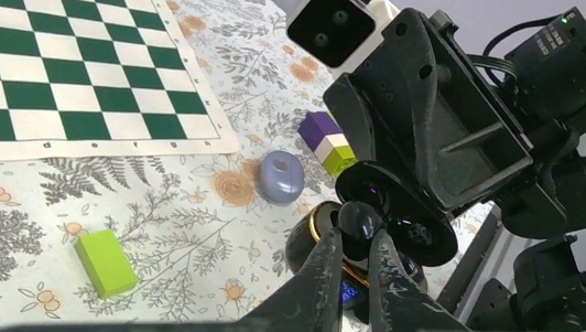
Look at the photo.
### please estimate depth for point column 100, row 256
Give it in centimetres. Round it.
Roughly 37 centimetres.

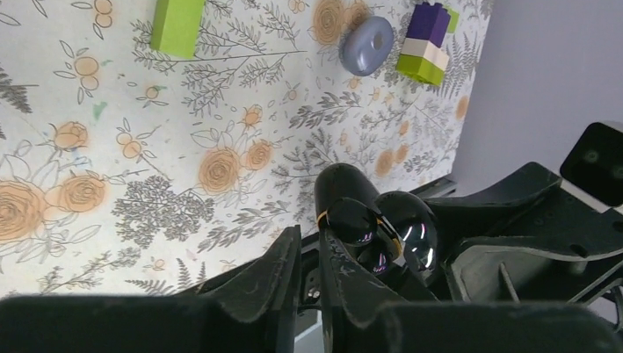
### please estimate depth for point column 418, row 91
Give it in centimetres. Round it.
Roughly 51 centimetres.

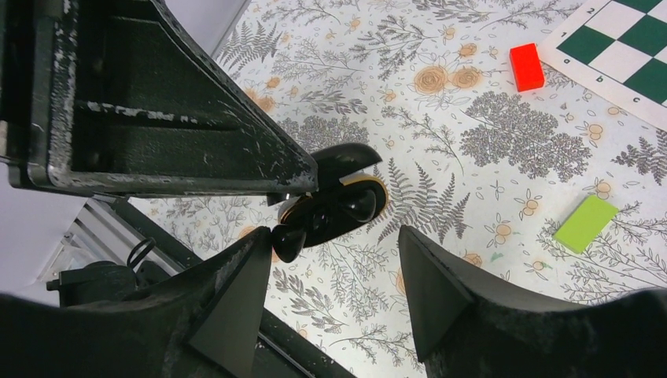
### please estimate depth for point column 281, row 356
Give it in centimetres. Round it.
Roughly 37 centimetres.

